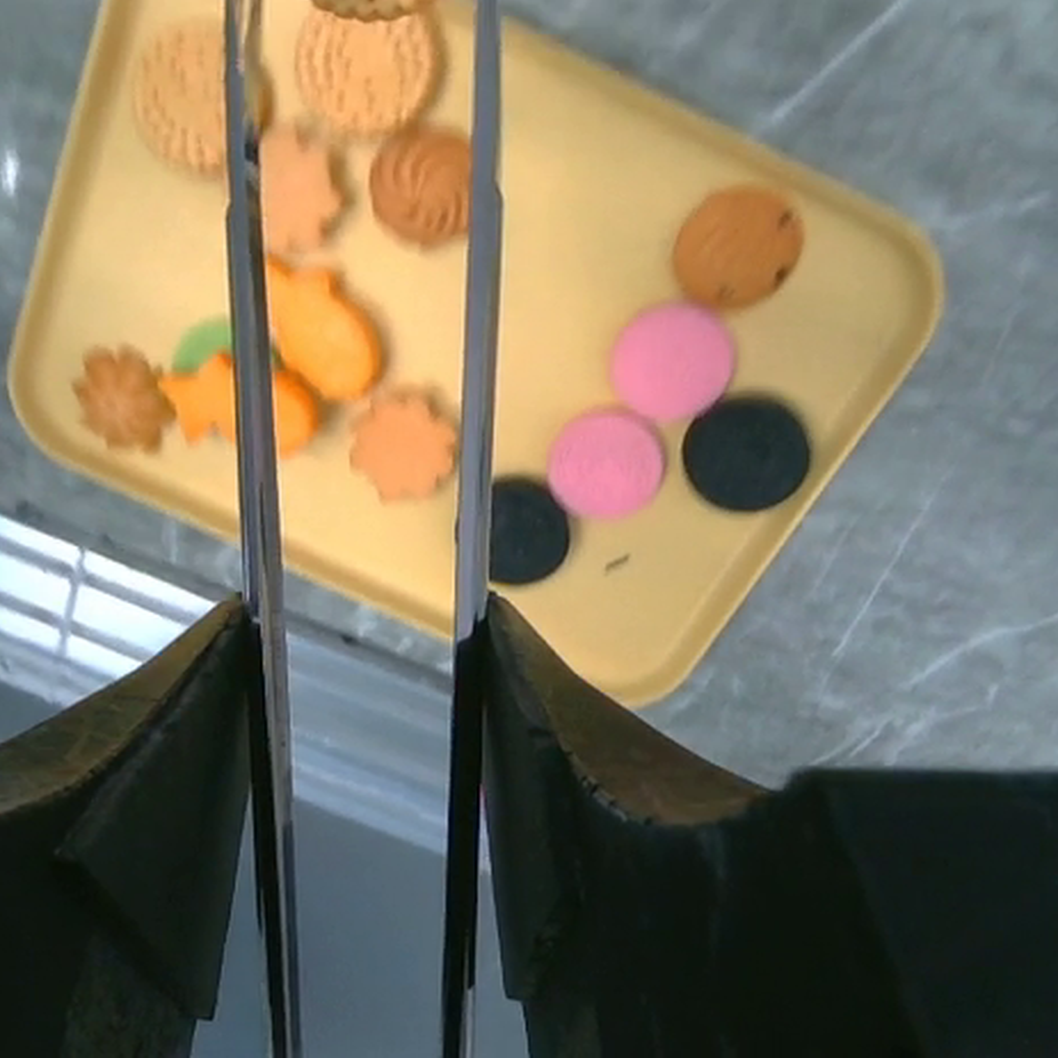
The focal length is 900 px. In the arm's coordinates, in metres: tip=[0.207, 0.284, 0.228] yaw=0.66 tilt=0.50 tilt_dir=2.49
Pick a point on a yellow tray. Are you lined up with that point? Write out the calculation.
Yellow tray: at (606, 161)
Spot straight below the gripper: (470, 344)
Error right in the picture ≈ 0.046 m
Error up in the picture ≈ 0.066 m
Picture right, in the arm's axes = (cos(yaw), sin(yaw)) = (cos(0.66), sin(0.66)) = (0.790, 0.613)
Picture up, in the arm's axes = (-sin(yaw), cos(yaw)) = (-0.613, 0.790)
Move = error right × picture right + error up × picture up = 0.046 × (0.790, 0.613) + 0.066 × (-0.613, 0.790) = (-0.004, 0.080) m
Goal = tip + move = (0.207, 0.284) + (-0.004, 0.080) = (0.203, 0.364) m
Length of the move = √((-0.004)² + 0.080²) = 0.080 m
Lined up (within 0.02 m)? 0.080 ≥ 0.02, so no
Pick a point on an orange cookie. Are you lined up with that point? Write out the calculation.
Orange cookie: at (739, 245)
Spot straight below the gripper: (470, 344)
Error right in the picture ≈ 0.093 m
Error up in the picture ≈ 0.038 m
Picture right, in the arm's axes = (cos(yaw), sin(yaw)) = (cos(0.66), sin(0.66)) = (0.790, 0.613)
Picture up, in the arm's axes = (-sin(yaw), cos(yaw)) = (-0.613, 0.790)
Move = error right × picture right + error up × picture up = 0.093 × (0.790, 0.613) + 0.038 × (-0.613, 0.790) = (0.050, 0.087) m
Goal = tip + move = (0.207, 0.284) + (0.050, 0.087) = (0.257, 0.371) m
Length of the move = √(0.050² + 0.087²) = 0.100 m
Lined up (within 0.02 m)? 0.100 ≥ 0.02, so no
